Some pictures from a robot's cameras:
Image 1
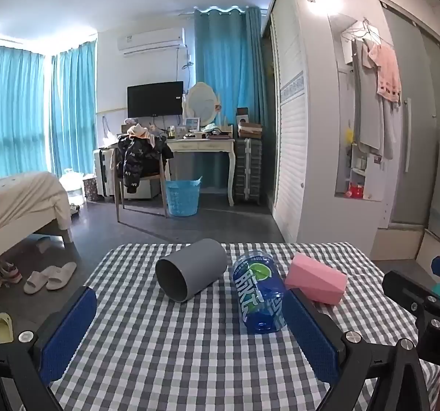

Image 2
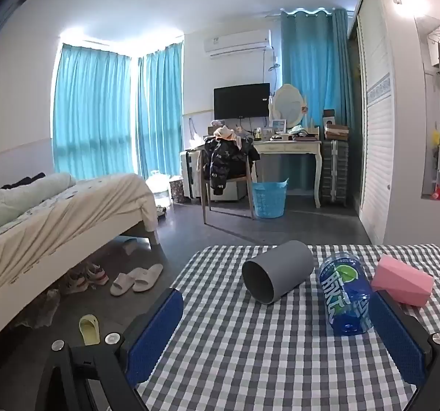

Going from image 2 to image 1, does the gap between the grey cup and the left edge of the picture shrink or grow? shrink
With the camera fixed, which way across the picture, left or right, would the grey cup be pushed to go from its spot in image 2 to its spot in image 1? left
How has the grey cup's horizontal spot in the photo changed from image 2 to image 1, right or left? left
